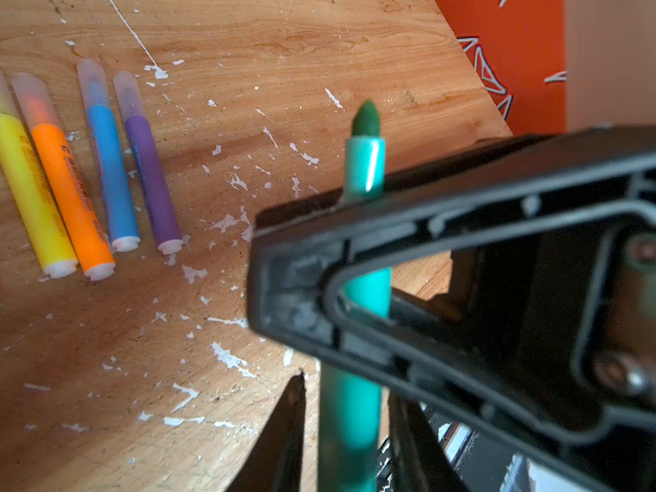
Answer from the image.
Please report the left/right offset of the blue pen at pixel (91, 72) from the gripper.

Just about 17.8 centimeters to the left.

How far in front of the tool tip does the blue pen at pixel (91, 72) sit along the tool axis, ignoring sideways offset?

Still 17.3 centimeters.

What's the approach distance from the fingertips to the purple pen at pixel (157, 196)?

Still 13.1 centimeters.

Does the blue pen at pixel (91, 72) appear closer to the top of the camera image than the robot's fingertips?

Yes.

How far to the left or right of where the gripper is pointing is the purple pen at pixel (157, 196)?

Roughly 12.7 centimeters to the left for the purple pen at pixel (157, 196).

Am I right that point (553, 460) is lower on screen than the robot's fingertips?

Yes.

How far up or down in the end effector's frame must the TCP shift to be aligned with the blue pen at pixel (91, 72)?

In the tool frame, the vertical correction needed to align with the blue pen at pixel (91, 72) is 8.3 centimeters up.

